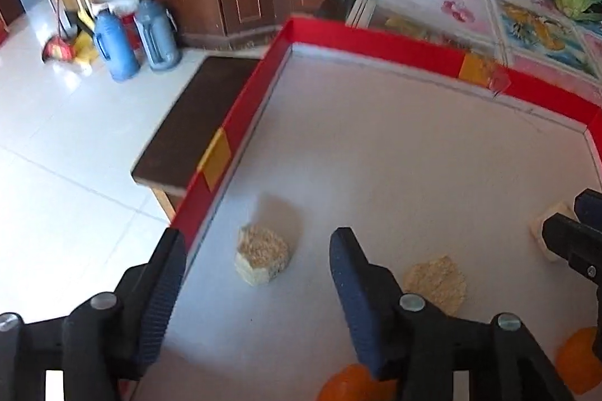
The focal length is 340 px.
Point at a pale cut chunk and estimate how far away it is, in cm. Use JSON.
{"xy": [260, 255], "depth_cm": 13.0}
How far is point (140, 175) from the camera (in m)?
0.571
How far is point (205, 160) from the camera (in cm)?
14.5
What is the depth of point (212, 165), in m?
0.151
